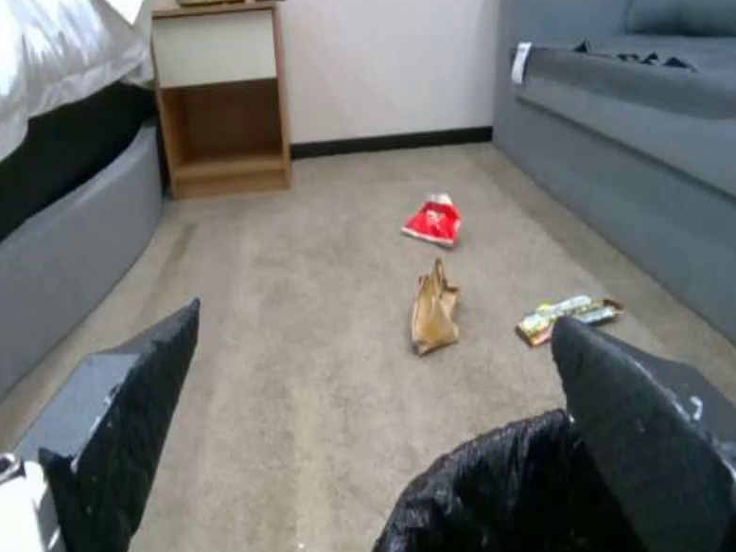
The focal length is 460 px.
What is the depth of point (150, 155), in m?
1.385
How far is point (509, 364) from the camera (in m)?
0.796
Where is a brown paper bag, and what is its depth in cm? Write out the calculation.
Position in the image: (435, 331)
Edges: (434, 350), (436, 260)
Apparent size = √((436 - 434)² + (350 - 260)²) = 90 px
Physical size ≈ 16.5 cm
Distance = focal length · physical size / apparent size = 460 · 16.5 / 90 = 84.3 cm
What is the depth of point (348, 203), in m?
1.445
